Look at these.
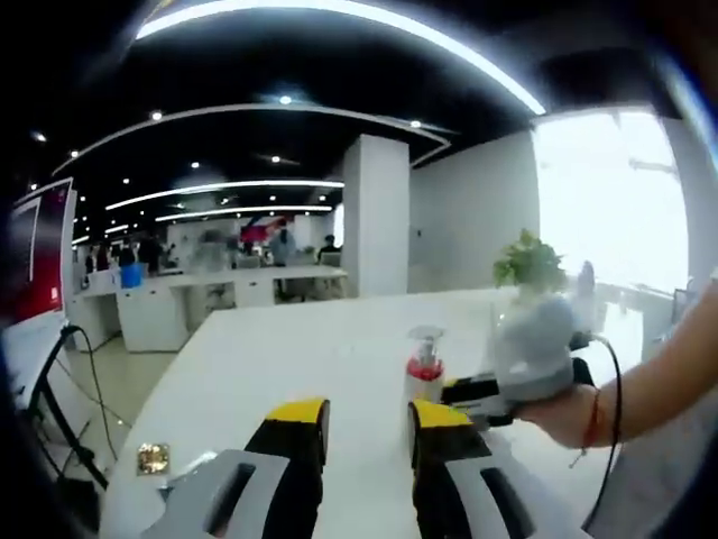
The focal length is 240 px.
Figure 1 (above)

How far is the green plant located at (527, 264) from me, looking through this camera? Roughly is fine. around 0.91 m
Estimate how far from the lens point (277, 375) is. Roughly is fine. around 0.45 m
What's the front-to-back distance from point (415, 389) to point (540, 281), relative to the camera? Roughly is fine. around 0.63 m
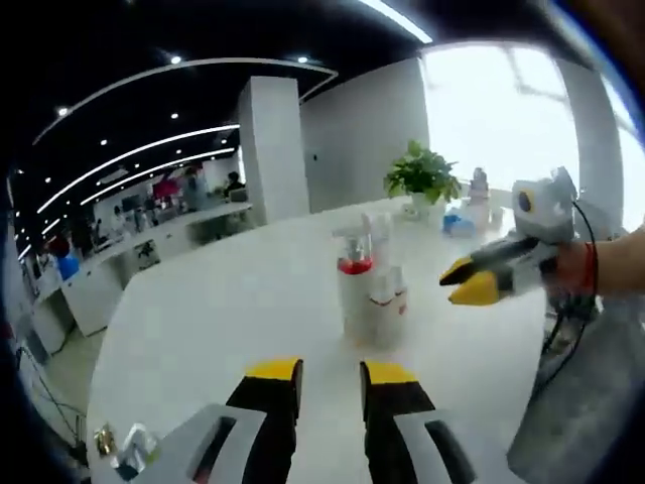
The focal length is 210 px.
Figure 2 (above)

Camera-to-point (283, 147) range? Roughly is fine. around 2.45 m
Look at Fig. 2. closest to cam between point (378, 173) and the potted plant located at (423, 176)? the potted plant located at (423, 176)
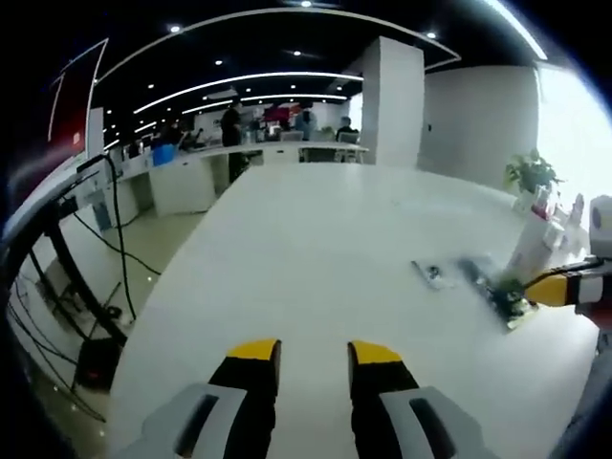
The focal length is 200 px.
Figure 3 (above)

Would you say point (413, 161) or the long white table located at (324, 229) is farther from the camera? point (413, 161)
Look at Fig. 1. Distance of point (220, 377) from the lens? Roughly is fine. around 0.41 m
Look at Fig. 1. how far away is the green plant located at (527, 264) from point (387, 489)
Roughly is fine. around 1.06 m
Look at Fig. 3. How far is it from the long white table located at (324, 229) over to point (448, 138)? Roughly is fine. around 3.21 m
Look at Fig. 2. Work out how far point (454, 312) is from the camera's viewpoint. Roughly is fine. around 0.34 m
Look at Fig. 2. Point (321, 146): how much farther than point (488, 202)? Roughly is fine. around 2.38 m
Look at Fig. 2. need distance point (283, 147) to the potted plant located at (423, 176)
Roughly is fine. around 2.20 m
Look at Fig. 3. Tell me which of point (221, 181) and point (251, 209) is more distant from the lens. point (221, 181)
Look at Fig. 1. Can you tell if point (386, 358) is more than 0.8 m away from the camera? no
